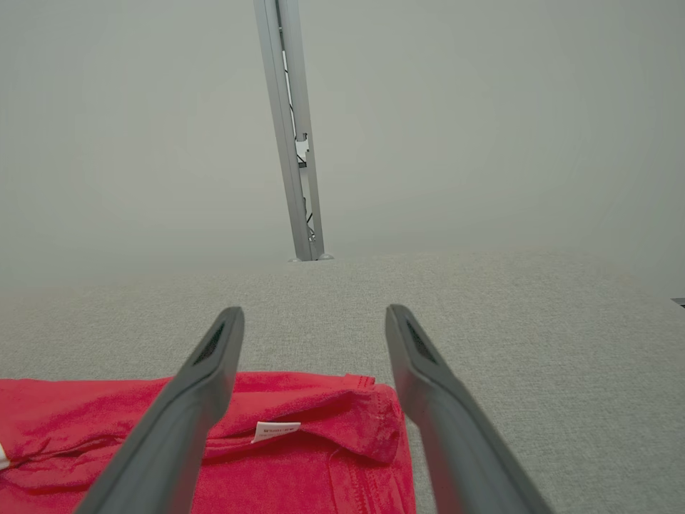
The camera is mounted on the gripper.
Q: The spot at pixel <217, 442> vs the spot at pixel <348, 116>: is the first one nearer the camera?
[A] Yes
[B] No
A: [A] Yes
Q: The spot at pixel <327, 452> vs the spot at pixel <161, 201>: is the first one nearer the camera?
[A] No
[B] Yes
A: [B] Yes
Q: The spot at pixel <93, 413> vs the spot at pixel <57, 143>: is the first one nearer the camera?
[A] No
[B] Yes
A: [B] Yes
Q: The spot at pixel <161, 201> is how far from the spot at pixel <327, 452>?
[A] 694 millimeters
[B] 1389 millimeters
[C] 346 millimeters
A: [A] 694 millimeters
